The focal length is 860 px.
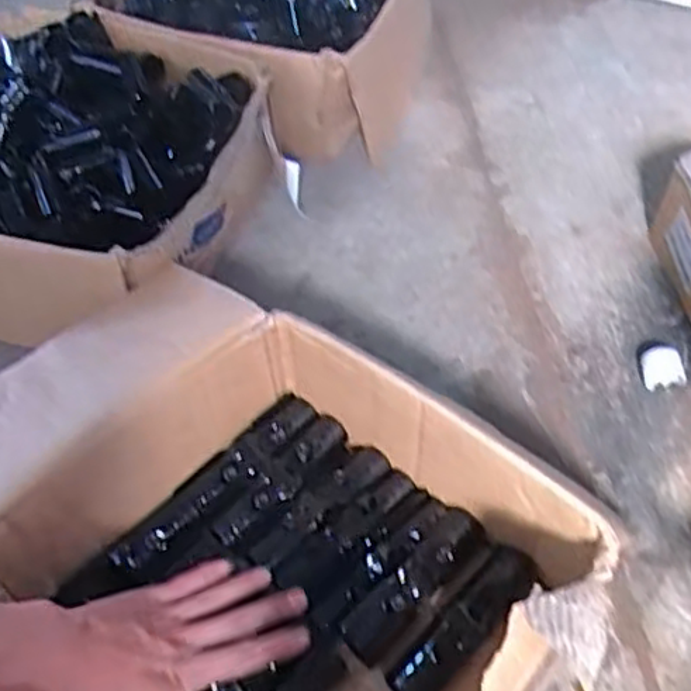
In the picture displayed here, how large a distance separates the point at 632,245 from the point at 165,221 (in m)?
0.462

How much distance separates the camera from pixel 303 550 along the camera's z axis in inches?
26.09

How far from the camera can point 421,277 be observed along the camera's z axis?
86.2cm

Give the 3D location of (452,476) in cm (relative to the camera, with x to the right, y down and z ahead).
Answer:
(8.0, 9.8, 65.0)

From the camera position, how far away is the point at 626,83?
40.36 inches

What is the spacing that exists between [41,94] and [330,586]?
51.4cm

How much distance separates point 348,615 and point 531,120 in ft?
2.029

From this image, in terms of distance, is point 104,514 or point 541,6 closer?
point 104,514

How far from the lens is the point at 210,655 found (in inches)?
22.97

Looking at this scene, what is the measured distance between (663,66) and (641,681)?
0.744 m

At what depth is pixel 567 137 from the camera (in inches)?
38.46

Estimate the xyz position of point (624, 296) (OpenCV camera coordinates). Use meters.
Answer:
(0.274, -0.048, 0.835)

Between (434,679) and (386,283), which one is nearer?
(434,679)

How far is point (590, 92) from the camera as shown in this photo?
3.317ft

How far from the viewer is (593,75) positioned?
1.029 m

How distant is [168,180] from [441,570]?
43.1 cm

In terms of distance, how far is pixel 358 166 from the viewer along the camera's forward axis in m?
0.932

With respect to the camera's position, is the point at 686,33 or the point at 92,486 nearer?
the point at 92,486

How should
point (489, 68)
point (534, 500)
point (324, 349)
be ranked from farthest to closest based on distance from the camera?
point (489, 68) → point (324, 349) → point (534, 500)

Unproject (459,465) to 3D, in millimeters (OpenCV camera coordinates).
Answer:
(84, 87, 632)

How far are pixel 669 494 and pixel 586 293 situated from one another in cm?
21.9

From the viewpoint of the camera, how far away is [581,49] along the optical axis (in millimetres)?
1063

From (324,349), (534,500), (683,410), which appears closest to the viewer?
(534,500)
